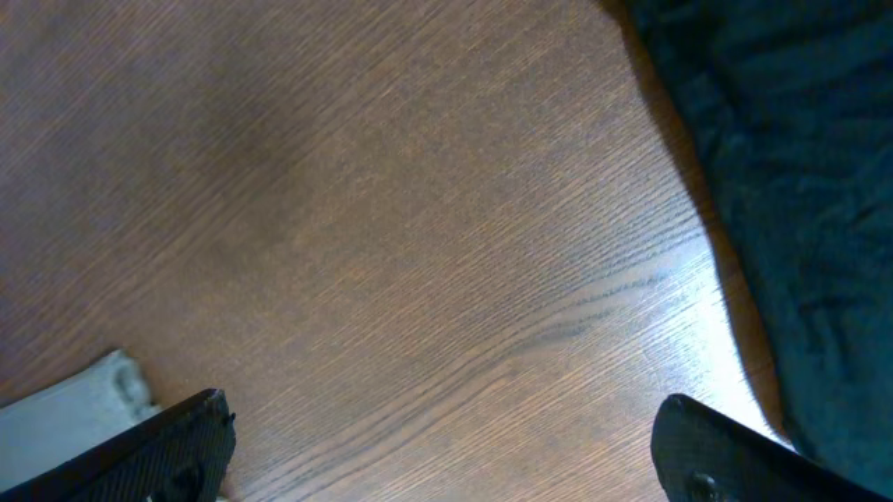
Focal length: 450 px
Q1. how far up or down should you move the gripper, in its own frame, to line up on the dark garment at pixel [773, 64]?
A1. up by 2.5 inches

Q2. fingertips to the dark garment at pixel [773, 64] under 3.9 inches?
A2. nope

